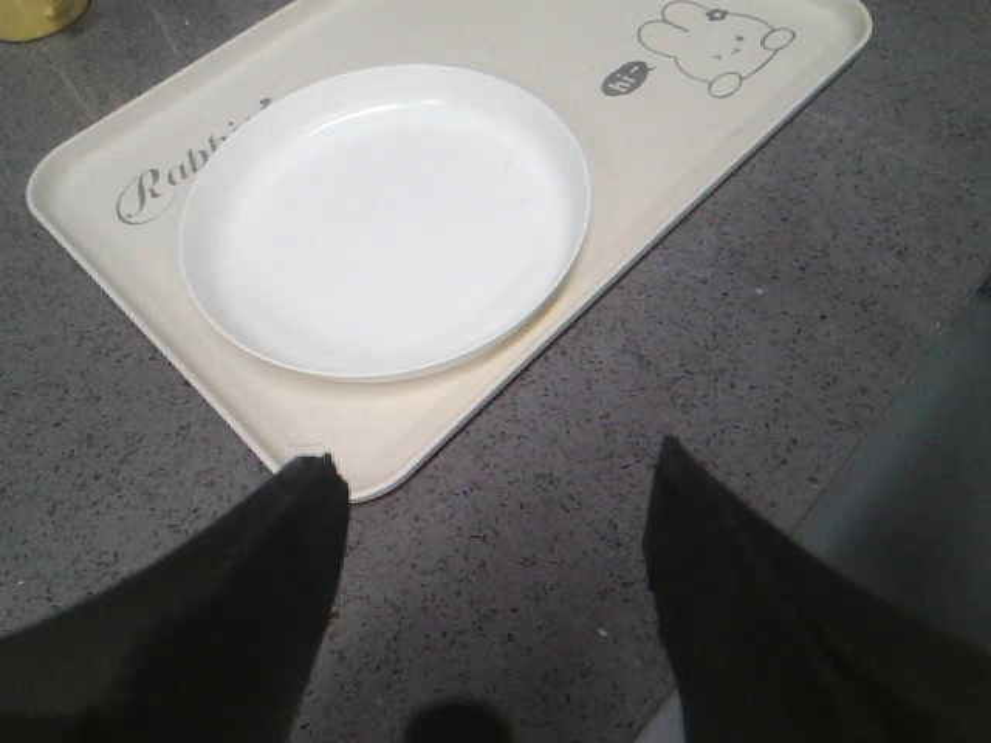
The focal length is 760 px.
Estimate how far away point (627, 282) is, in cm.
33.2
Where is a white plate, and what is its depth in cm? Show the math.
Pixel: (394, 215)
Opposite edges: (179, 248), (589, 197)
Span in the image = sqrt((589 - 179)^2 + (248 - 197)^2) = 413 px
True span ≈ 18.3 cm
Depth = focal length * true span / span in the image = 760 * 18.3 / 413 = 33.7 cm
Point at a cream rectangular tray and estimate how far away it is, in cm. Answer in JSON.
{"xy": [666, 115], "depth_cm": 38.3}
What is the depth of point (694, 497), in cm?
10.3
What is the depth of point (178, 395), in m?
0.320
